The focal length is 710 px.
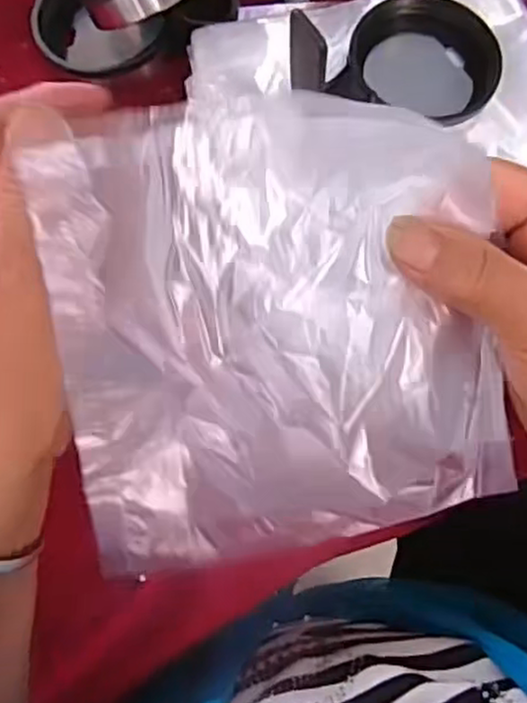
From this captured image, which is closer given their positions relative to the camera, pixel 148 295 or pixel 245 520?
pixel 148 295

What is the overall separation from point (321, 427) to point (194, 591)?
0.367 feet

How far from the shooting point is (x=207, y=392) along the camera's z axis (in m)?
0.24

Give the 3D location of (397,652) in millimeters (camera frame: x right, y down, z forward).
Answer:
(60, 132, 323)

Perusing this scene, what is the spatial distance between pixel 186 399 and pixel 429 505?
98mm

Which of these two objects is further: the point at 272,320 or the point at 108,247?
the point at 272,320

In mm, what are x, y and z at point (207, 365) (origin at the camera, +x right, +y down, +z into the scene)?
(-18, 4, 240)

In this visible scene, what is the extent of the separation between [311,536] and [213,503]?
38mm

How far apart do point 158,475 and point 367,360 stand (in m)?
0.08

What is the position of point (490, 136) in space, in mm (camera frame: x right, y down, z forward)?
(110, -104, 336)

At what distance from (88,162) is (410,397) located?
129mm

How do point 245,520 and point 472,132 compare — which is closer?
point 245,520

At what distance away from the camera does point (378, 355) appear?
235mm

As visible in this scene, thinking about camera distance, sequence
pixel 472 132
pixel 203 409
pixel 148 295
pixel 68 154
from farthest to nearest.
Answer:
pixel 472 132, pixel 203 409, pixel 148 295, pixel 68 154

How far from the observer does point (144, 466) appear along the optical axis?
0.797 feet

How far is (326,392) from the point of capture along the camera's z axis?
23.4cm

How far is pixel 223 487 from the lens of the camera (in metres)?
0.25

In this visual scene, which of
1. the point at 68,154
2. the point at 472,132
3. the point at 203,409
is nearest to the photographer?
the point at 68,154

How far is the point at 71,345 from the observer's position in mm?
212

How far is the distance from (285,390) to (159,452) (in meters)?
0.05

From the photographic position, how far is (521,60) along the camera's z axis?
13.51 inches

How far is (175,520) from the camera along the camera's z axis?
0.25 meters

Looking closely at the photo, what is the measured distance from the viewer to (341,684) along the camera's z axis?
305 mm
